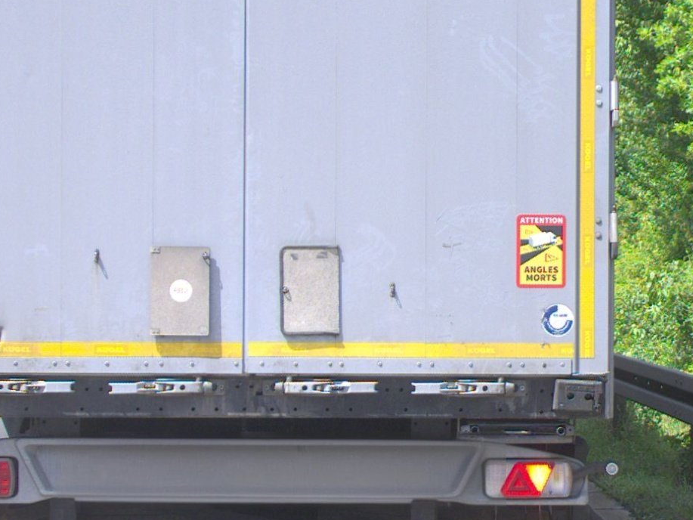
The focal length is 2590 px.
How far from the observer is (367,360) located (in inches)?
347

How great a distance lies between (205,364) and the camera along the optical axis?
879 centimetres

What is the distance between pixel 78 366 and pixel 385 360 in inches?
40.9

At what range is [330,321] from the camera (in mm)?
9053

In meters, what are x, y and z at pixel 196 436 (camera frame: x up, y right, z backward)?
(-0.84, -0.72, -12.37)

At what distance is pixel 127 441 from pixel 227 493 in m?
1.81

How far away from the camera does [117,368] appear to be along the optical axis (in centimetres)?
880

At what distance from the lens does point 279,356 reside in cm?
879

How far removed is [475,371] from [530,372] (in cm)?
19

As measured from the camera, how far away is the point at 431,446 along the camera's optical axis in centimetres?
1080

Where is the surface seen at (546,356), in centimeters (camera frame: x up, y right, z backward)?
(-32, 68, -878)

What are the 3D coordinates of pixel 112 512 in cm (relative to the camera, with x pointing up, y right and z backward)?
(-94, -88, -978)

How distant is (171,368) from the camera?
881 cm

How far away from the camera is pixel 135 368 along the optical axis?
8.80m

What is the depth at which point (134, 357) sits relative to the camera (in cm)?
880
